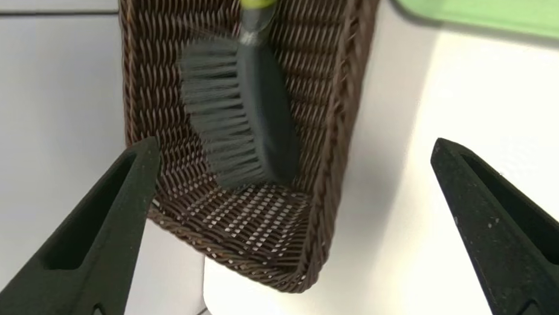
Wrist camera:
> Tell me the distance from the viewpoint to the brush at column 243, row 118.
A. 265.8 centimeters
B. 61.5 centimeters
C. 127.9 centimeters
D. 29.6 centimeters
D
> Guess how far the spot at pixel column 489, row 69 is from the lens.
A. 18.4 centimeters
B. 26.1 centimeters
B
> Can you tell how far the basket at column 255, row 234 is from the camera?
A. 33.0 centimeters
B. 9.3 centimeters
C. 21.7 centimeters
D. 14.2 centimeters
A
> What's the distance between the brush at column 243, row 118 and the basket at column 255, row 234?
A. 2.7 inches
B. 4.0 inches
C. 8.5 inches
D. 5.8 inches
B
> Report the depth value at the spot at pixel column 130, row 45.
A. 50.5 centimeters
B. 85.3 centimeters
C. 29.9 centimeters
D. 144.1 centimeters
C
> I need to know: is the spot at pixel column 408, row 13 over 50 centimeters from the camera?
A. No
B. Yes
A
